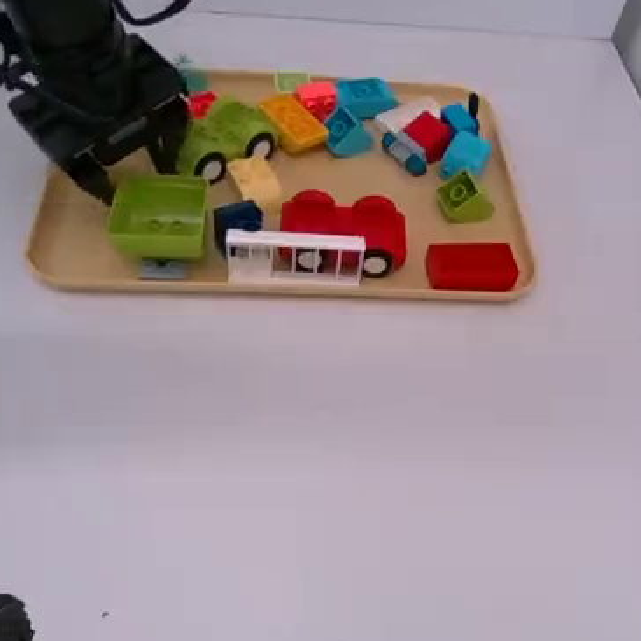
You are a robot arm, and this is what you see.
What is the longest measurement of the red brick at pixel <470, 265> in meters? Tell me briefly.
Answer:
The longest measurement of the red brick at pixel <470, 265> is around 0.068 m.
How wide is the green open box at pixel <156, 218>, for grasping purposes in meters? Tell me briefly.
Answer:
The green open box at pixel <156, 218> measures 0.067 m across.
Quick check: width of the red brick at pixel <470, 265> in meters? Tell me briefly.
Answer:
In reality, the red brick at pixel <470, 265> is 0.037 m wide.
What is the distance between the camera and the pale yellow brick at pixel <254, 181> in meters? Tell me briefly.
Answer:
Measured from the camera, the pale yellow brick at pixel <254, 181> is 0.538 m away.
